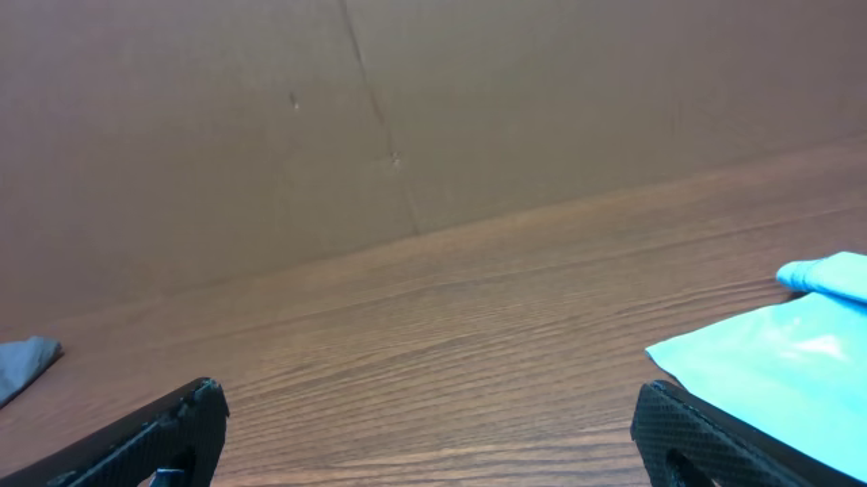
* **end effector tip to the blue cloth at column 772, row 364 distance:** 304 mm
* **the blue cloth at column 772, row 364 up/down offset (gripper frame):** down 123 mm
